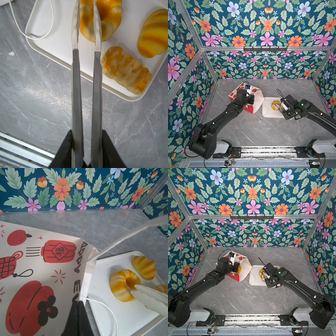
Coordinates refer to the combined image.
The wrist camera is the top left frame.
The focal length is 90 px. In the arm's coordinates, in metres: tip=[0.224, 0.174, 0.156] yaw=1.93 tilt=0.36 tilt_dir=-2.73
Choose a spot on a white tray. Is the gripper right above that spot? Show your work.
White tray: at (56, 43)
Spot straight below the gripper: (85, 135)
Offset right in the picture ≈ -0.069 m
Offset up in the picture ≈ 0.118 m
Picture right, in the arm's axes = (cos(yaw), sin(yaw)) = (cos(1.93), sin(1.93)) = (-0.352, 0.936)
Picture up, in the arm's axes = (-sin(yaw), cos(yaw)) = (-0.936, -0.352)
Move = offset right × picture right + offset up × picture up = -0.069 × (-0.352, 0.936) + 0.118 × (-0.936, -0.352) = (-0.086, -0.106) m
New position = tip + move = (0.224, 0.174) + (-0.086, -0.106) = (0.138, 0.068) m
Length of the move = √((-0.086)² + (-0.106)²) = 0.136 m
Lined up (within 0.02 m)? 0.136 ≥ 0.02, so no
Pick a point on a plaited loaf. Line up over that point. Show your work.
Plaited loaf: at (126, 69)
Spot straight below the gripper: (85, 135)
Offset right in the picture ≈ 0.077 m
Offset up in the picture ≈ 0.060 m
Picture right, in the arm's axes = (cos(yaw), sin(yaw)) = (cos(1.93), sin(1.93)) = (-0.352, 0.936)
Picture up, in the arm's axes = (-sin(yaw), cos(yaw)) = (-0.936, -0.352)
Move = offset right × picture right + offset up × picture up = 0.077 × (-0.352, 0.936) + 0.060 × (-0.936, -0.352) = (-0.083, 0.051) m
New position = tip + move = (0.224, 0.174) + (-0.083, 0.051) = (0.141, 0.225) m
Length of the move = √((-0.083)² + 0.051²) = 0.097 m
Lined up to begin with (within 0.02 m)? 0.097 ≥ 0.02, so no
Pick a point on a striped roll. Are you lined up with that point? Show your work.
Striped roll: at (159, 31)
Spot straight below the gripper: (85, 135)
Offset right in the picture ≈ 0.137 m
Offset up in the picture ≈ 0.127 m
Picture right, in the arm's axes = (cos(yaw), sin(yaw)) = (cos(1.93), sin(1.93)) = (-0.352, 0.936)
Picture up, in the arm's axes = (-sin(yaw), cos(yaw)) = (-0.936, -0.352)
Move = offset right × picture right + offset up × picture up = 0.137 × (-0.352, 0.936) + 0.127 × (-0.936, -0.352) = (-0.167, 0.084) m
New position = tip + move = (0.224, 0.174) + (-0.167, 0.084) = (0.057, 0.258) m
Length of the move = √((-0.167)² + 0.084²) = 0.187 m
Lined up (within 0.02 m)? 0.187 ≥ 0.02, so no
